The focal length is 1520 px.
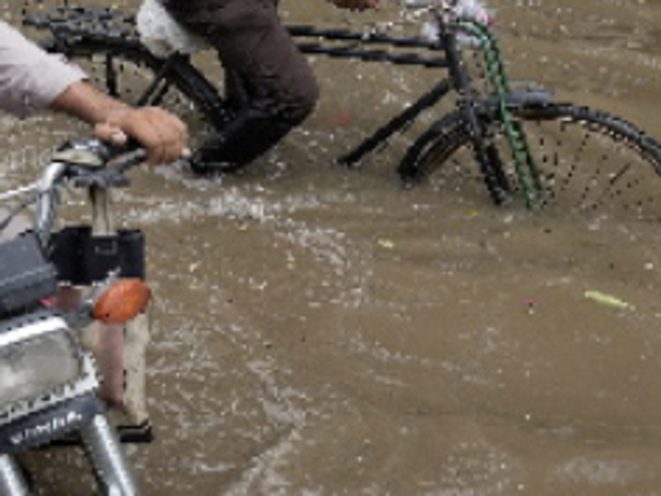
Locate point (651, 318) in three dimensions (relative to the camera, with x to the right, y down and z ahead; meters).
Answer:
(1.00, 0.22, 4.74)

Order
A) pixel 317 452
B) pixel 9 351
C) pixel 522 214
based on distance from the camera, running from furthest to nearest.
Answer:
pixel 522 214
pixel 317 452
pixel 9 351

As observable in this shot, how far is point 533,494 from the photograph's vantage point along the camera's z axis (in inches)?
150

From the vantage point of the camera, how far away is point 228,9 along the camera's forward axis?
5383mm

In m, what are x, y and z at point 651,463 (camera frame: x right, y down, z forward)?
(0.83, 0.56, 3.95)

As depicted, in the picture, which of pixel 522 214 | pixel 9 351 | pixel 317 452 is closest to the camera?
pixel 9 351

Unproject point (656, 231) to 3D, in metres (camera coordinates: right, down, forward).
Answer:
(1.14, -0.06, 5.30)

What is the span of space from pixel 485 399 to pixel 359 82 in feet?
9.26

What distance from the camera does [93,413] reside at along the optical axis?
116 inches

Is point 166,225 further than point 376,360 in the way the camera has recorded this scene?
Yes

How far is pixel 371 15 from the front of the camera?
8130 millimetres

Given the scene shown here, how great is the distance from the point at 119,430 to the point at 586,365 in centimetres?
172

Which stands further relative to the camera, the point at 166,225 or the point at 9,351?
the point at 166,225

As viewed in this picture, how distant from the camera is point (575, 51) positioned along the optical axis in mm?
7358

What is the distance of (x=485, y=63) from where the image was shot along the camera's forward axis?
522 centimetres

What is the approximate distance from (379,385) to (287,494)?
2.06 feet

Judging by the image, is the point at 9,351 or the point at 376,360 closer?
the point at 9,351

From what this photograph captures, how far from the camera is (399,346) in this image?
4587 millimetres

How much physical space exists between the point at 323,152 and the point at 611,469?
8.19 feet

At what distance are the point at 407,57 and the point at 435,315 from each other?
1061mm

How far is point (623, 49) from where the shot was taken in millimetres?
7403

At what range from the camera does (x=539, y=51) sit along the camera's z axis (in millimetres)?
7361

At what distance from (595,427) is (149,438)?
4.55ft
